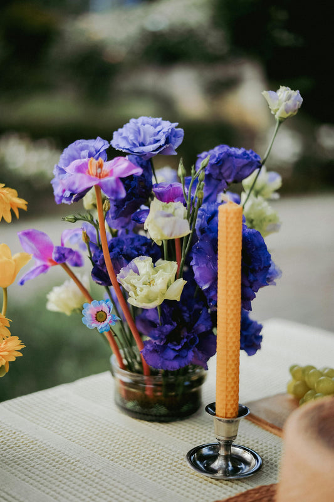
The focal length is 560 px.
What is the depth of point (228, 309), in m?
0.507
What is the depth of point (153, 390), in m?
0.661
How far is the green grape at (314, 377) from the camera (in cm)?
68.1
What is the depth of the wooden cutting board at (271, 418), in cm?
68.0
